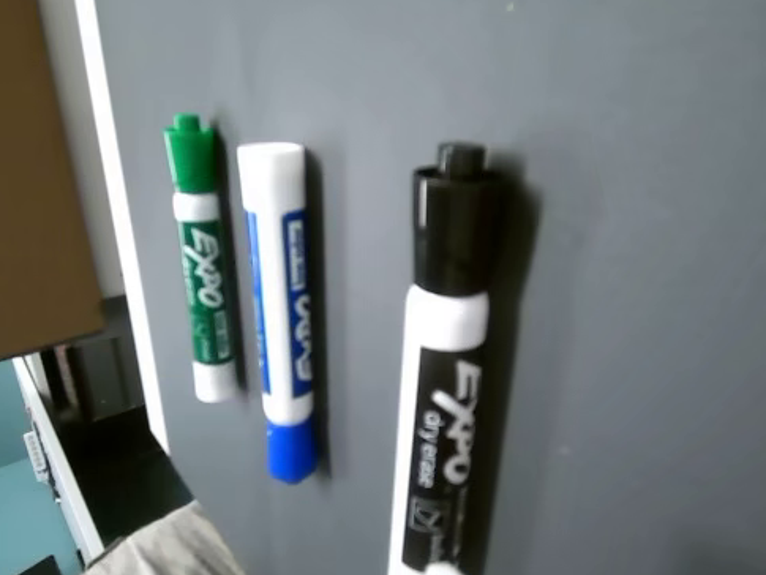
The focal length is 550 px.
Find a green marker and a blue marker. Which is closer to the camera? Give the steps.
Green marker: pixel (188, 144), depth ~ 19.4 cm
Blue marker: pixel (272, 168), depth ~ 15.0 cm
Depths: 15.0 < 19.4
Answer: blue marker
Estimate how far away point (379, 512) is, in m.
0.173
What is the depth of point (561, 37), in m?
0.088
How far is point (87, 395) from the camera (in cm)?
201.3
